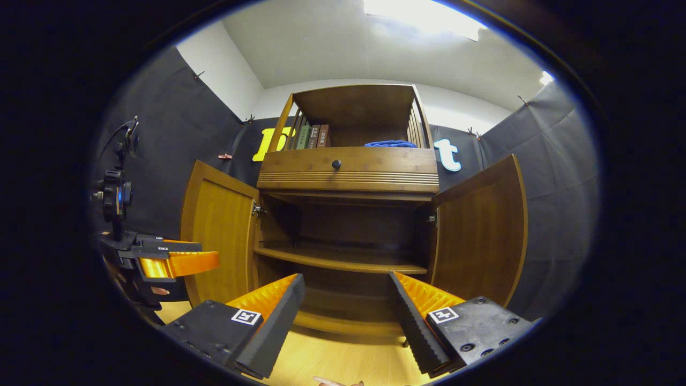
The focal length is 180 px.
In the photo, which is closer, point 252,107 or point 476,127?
point 476,127

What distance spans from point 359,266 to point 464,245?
11.39 inches

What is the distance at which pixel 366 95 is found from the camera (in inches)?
26.11

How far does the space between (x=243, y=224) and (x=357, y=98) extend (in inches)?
30.07

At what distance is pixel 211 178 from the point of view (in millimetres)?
310

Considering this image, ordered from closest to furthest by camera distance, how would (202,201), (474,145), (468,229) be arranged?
(468,229) → (202,201) → (474,145)

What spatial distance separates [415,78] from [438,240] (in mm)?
2696

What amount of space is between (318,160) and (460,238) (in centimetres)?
42.9

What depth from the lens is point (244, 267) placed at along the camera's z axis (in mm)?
417

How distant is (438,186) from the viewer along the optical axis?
0.40 meters

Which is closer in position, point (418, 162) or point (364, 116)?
point (418, 162)

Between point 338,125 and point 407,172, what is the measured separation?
26.54 inches

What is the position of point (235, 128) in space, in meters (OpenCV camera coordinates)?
(-0.824, -0.586, 1.013)

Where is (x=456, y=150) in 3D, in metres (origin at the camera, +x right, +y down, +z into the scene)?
(0.816, -0.387, 1.018)

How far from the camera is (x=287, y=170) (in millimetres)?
496

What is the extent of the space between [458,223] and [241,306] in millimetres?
353

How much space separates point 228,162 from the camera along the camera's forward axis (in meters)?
0.99

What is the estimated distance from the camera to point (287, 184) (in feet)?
1.58

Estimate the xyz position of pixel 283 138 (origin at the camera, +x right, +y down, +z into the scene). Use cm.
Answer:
(-42.0, -45.9, 107.2)

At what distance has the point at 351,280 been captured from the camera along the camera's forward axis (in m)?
0.72

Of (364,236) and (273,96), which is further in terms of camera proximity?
(273,96)

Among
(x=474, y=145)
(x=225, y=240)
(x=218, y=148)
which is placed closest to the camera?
(x=225, y=240)

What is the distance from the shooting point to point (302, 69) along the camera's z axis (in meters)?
1.74
